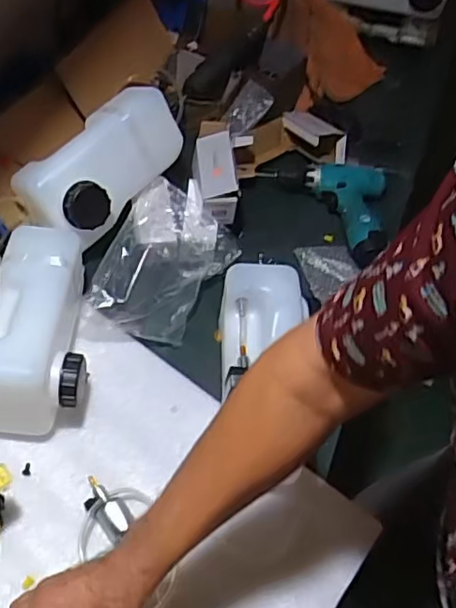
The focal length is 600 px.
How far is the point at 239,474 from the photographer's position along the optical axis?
48.7 centimetres

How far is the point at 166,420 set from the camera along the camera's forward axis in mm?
787

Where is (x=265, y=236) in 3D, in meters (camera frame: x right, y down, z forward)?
(0.060, -0.110, 1.004)

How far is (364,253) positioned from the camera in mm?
970

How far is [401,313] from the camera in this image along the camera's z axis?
373mm

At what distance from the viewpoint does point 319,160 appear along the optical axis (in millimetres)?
1079

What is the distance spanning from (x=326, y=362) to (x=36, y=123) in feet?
2.290

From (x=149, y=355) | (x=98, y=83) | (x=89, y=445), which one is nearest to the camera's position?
(x=89, y=445)

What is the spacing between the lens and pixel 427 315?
363mm

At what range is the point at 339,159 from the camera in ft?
3.506

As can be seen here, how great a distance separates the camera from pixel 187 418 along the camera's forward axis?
79.2cm

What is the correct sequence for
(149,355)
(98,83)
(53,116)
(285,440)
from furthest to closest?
1. (98,83)
2. (53,116)
3. (149,355)
4. (285,440)

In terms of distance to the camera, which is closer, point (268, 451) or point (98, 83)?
point (268, 451)

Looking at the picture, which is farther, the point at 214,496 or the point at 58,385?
the point at 58,385

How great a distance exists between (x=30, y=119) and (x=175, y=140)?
232mm

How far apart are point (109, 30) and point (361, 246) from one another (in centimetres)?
63.6

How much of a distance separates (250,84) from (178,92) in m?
0.128

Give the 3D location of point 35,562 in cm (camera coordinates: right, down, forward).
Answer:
(-22.1, 29.7, 67.1)

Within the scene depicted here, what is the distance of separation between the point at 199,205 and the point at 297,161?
26.2cm

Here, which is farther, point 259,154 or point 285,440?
point 259,154

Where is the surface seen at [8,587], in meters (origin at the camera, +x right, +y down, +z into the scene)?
(-0.244, 0.316, 0.648)

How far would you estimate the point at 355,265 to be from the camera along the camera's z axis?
38.01 inches

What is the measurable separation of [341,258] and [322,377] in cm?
54.4
